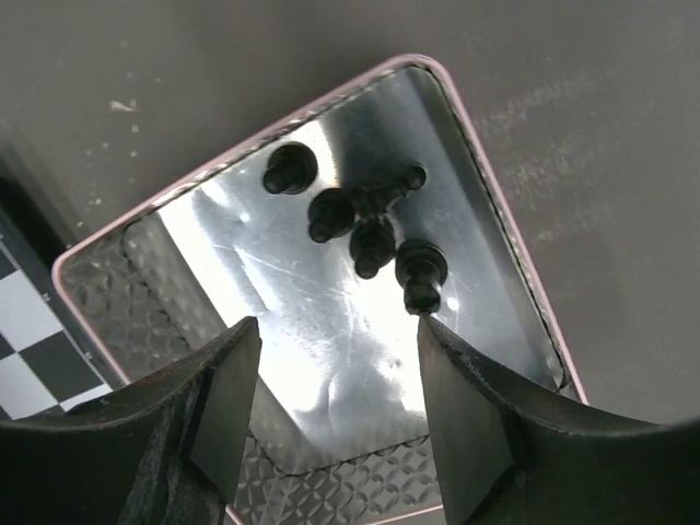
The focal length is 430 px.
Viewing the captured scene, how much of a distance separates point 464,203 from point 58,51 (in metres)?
0.192

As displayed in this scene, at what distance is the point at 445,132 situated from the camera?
177 millimetres

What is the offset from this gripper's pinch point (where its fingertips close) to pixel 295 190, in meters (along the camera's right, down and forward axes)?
(-0.020, -0.053, 0.036)

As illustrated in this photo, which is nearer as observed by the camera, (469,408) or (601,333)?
(469,408)

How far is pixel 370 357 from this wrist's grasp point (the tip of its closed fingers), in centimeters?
7.7

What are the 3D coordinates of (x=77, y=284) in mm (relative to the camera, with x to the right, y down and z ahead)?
(-116, 8, 180)

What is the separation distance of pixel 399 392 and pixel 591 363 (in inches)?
3.74

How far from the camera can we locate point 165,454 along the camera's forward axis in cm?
6.9

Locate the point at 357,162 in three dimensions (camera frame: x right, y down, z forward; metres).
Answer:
(0.003, -0.045, 0.186)

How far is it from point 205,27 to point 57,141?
0.305ft

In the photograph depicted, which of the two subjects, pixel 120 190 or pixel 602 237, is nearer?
pixel 602 237

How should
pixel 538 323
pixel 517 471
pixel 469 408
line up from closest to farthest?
pixel 517 471, pixel 469 408, pixel 538 323

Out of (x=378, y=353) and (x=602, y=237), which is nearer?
(x=602, y=237)

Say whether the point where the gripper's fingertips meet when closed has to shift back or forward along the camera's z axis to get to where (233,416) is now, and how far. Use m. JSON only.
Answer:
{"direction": "back", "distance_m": 0.039}

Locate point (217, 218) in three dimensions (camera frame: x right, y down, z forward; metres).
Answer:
(-0.063, -0.023, 0.205)

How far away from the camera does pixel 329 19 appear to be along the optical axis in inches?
6.71

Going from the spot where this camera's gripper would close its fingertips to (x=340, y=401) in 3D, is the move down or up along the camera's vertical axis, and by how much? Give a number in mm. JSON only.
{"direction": "down", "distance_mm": 54}

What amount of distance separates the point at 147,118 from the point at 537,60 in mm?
169

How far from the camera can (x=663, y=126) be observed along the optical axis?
0.552ft

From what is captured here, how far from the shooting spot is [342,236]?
19.8cm

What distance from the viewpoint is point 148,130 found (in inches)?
7.72

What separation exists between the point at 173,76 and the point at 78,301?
0.105 meters

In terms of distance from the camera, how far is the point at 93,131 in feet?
0.654

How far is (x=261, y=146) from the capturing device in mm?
189

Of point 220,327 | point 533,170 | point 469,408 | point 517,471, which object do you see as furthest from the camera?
point 220,327

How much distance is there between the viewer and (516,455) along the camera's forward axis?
64 millimetres

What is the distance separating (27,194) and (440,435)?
229 mm
